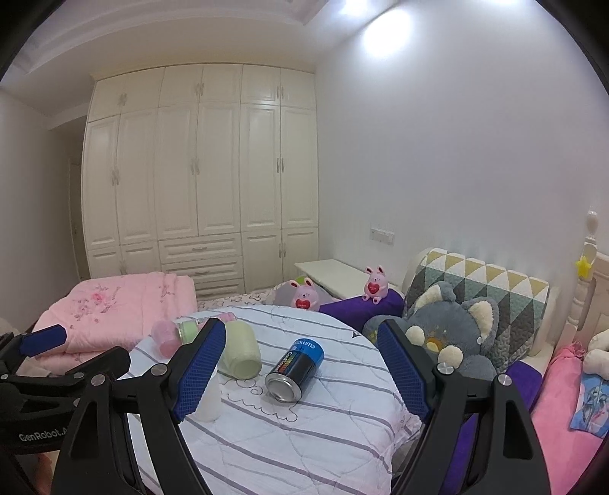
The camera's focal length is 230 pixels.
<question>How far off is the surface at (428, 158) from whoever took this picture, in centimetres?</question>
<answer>105.9 centimetres or so.</answer>
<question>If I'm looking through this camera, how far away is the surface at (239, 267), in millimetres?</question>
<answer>Maybe 2177 millimetres.</answer>
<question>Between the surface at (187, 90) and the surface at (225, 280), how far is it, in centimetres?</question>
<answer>About 189.8 centimetres, straight-line.</answer>
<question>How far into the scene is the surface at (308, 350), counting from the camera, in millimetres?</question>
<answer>Somewhere near 385 millimetres.</answer>
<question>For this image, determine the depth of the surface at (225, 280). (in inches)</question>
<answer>Around 84.4 inches.</answer>
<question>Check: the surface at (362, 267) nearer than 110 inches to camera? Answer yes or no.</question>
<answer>yes</answer>
